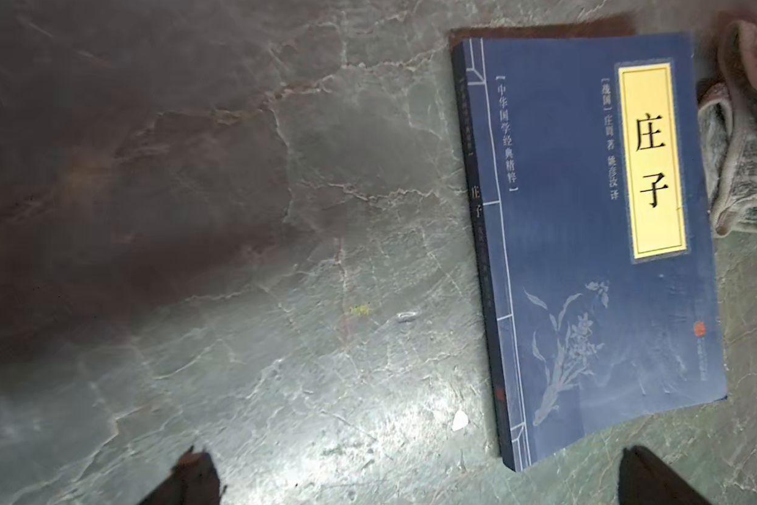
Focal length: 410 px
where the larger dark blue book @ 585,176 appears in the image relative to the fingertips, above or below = above
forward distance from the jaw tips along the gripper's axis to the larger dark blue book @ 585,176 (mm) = 138
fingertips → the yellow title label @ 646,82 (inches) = 8.5
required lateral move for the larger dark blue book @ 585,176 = right
